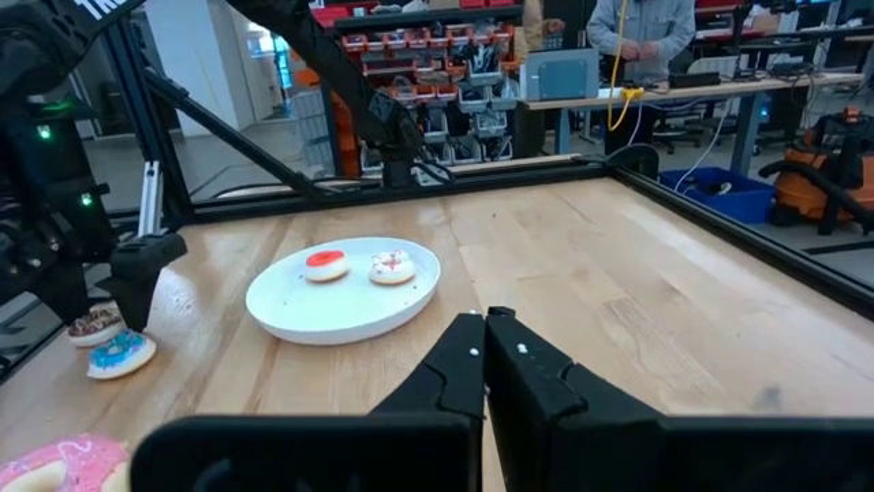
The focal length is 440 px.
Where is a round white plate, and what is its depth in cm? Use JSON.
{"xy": [347, 309], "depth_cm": 43.3}
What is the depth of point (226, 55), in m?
4.460
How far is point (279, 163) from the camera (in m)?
0.719
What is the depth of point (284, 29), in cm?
52.7
